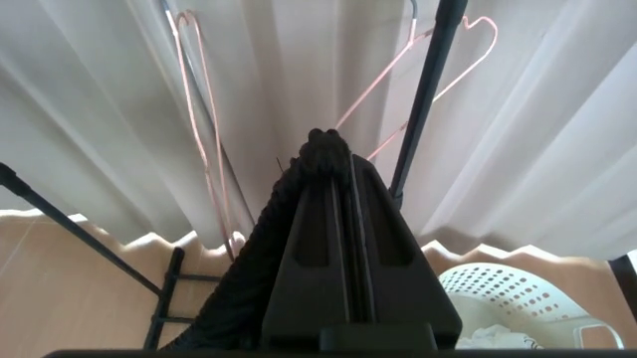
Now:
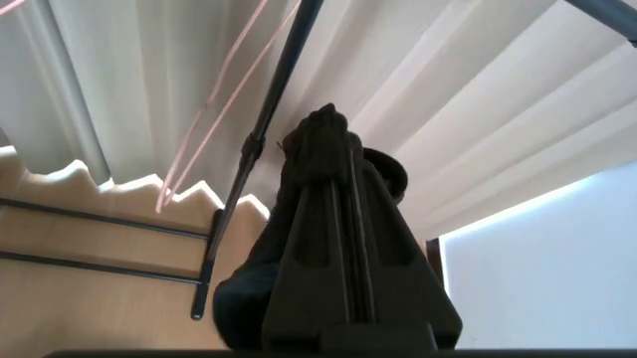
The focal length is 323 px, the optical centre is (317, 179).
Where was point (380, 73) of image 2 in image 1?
[498, 94]
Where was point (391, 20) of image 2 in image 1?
[498, 42]
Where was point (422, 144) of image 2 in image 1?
[569, 153]
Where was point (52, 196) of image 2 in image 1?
[221, 268]
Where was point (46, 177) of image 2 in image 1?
[215, 253]
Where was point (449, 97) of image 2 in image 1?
[591, 96]
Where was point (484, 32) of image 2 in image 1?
[621, 15]
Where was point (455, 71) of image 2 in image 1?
[591, 67]
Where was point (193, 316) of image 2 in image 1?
out of view
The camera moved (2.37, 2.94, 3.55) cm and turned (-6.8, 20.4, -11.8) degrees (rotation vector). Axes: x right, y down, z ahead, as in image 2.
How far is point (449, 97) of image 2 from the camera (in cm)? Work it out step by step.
In image 1: (591, 96)
Lens distortion: small
Without the rotation = (591, 96) rotated by (6.8, -20.4, 11.8) degrees = (450, 113)
Parallax in y = 113 - 97 = 16 px
Pixels from centre = 113 - 179 = -66 px
Depth = (focal length * move down - pixels from centre * move ahead) / parallax = (323 * 2.94 - (-66) * 3.55) / 16 = (949.62 - (-234.3)) / 16 = 1183.92 / 16 = 74.0 cm
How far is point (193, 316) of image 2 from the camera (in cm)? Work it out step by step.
In image 1: out of view, so can't triangulate
Estimated depth: about 110.9 cm
